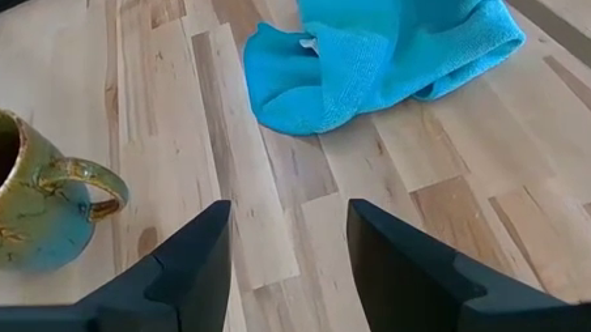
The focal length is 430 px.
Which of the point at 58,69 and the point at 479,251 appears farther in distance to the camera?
the point at 58,69

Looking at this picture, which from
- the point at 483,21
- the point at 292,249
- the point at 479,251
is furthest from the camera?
the point at 483,21

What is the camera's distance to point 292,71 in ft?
1.154

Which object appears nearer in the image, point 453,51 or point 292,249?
point 292,249

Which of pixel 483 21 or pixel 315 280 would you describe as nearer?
pixel 315 280

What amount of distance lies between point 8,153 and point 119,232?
0.341 ft

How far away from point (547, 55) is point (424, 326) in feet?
1.093

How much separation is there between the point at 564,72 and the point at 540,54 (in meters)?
0.023

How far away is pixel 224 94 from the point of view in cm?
39.0

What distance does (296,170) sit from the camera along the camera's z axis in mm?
333

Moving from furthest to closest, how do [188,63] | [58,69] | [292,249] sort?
[58,69] > [188,63] > [292,249]

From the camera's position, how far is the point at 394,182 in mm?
312

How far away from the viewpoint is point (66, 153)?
39.7 cm

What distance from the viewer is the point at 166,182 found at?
35.4 centimetres

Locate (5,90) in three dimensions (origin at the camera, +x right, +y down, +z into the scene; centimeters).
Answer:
(-34.6, -8.9, 47.1)

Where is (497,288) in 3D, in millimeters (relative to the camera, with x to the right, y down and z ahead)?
(29, 18, 66)

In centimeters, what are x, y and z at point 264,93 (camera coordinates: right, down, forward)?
(-2.7, -6.1, 35.6)

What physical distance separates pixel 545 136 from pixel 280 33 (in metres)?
0.211

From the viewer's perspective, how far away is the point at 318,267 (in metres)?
0.292

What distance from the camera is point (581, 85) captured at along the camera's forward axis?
31.9 cm

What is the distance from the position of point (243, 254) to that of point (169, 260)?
0.241 m

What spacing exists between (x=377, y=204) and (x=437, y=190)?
0.041m

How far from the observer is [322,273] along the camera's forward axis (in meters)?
0.290
